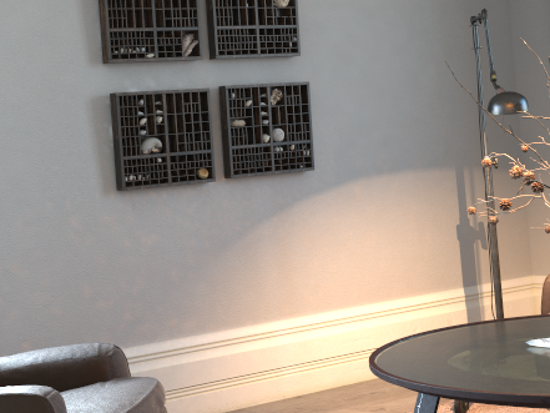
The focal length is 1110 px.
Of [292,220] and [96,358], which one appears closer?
[96,358]

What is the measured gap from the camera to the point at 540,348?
10.4 ft

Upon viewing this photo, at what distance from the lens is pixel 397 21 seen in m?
5.62

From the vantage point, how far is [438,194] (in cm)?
574

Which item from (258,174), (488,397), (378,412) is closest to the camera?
(488,397)

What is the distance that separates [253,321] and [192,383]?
0.44 meters

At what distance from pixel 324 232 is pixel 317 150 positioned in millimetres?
394

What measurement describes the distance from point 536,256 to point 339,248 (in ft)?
4.26

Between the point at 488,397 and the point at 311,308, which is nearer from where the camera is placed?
the point at 488,397

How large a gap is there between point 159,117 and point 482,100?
1.38m

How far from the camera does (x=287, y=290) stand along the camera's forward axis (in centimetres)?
519

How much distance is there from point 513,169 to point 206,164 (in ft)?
6.20

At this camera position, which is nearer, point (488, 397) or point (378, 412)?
point (488, 397)

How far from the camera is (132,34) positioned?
4.70 metres

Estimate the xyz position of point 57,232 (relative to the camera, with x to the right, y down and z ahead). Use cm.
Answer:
(-90, 11, 453)

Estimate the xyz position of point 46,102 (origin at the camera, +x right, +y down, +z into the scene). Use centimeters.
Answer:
(-94, -43, 451)

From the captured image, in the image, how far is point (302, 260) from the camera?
5.24m

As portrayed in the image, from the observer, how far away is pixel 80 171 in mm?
4594

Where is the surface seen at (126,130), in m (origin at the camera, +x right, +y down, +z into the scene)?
(-0.63, -0.32, 4.67)

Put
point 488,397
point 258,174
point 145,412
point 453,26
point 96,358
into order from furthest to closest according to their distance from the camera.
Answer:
1. point 453,26
2. point 258,174
3. point 96,358
4. point 145,412
5. point 488,397

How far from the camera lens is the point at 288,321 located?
5175 mm

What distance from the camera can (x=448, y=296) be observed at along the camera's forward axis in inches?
226

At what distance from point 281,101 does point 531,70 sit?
1585mm
